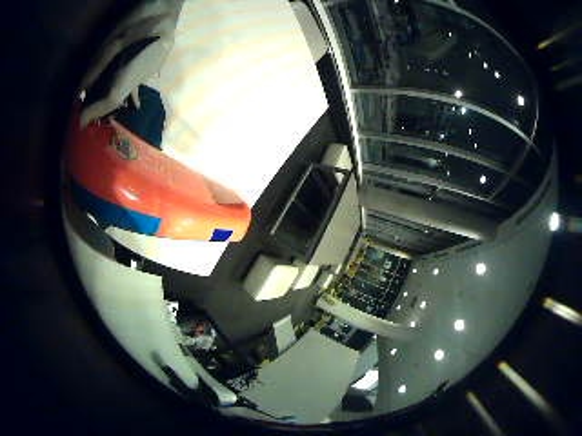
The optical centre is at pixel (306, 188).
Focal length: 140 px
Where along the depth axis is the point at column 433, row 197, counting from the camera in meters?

2.75

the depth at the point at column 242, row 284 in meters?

1.19

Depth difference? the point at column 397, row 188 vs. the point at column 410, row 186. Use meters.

0.71

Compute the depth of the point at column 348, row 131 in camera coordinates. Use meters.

2.21

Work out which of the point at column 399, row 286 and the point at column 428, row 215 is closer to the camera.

point at column 428, row 215

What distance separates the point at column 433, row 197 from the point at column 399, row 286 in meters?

4.51

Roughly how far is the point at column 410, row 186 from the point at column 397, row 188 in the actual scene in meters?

0.73

